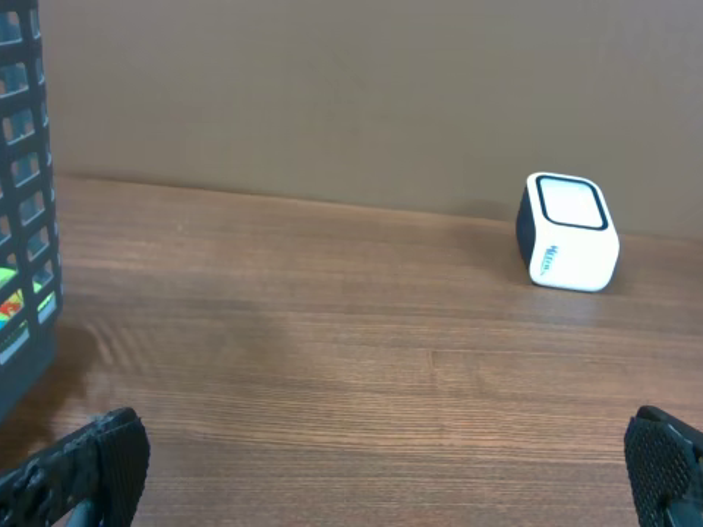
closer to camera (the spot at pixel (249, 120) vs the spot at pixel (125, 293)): the spot at pixel (125, 293)
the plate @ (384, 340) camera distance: no plate in view
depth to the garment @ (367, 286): not visible
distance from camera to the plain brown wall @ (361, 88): 21.9 inches
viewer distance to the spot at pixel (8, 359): 11.0 inches
